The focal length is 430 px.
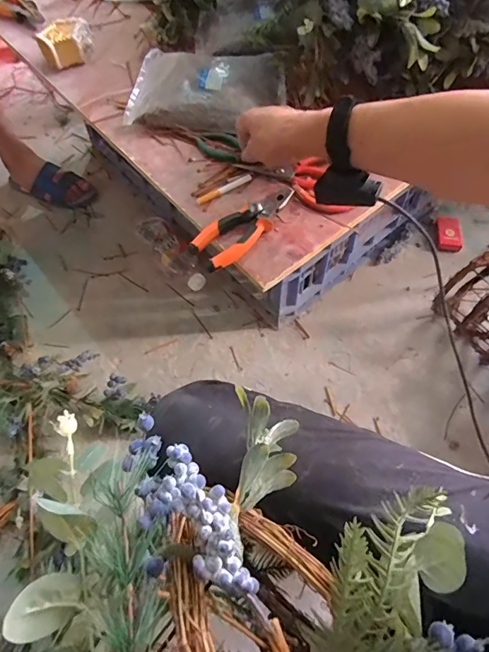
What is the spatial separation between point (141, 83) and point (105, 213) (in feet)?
1.788

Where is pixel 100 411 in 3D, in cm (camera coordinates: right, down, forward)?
(-28.4, 16.8, 85.2)

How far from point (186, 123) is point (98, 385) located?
563 millimetres

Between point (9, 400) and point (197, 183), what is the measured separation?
1.798 feet

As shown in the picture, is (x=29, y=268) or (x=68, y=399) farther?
(x=29, y=268)

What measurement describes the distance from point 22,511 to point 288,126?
2.555 ft

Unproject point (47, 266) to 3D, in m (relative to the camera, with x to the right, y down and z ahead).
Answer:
(-0.487, -0.146, 1.067)

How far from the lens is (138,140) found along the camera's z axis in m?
0.643

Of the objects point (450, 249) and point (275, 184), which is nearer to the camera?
point (275, 184)

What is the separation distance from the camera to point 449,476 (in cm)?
42.2

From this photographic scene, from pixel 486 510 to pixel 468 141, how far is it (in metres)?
0.321

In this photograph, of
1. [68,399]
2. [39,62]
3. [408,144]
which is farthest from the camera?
[68,399]

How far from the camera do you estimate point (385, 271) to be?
105.2cm

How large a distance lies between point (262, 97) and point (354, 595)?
649 mm

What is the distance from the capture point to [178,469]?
265 mm

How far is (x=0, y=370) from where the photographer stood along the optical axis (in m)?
0.897

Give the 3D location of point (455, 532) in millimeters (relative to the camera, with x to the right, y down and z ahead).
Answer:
(149, 146, 305)

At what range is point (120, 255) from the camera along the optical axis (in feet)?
3.549

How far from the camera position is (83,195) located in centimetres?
113.6

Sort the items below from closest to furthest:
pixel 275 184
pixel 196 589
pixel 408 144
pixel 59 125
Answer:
pixel 196 589 < pixel 408 144 < pixel 275 184 < pixel 59 125

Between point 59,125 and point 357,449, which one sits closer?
point 357,449

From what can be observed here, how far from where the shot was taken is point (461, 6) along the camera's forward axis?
1.769ft

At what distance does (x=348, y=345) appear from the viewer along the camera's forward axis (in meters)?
0.983
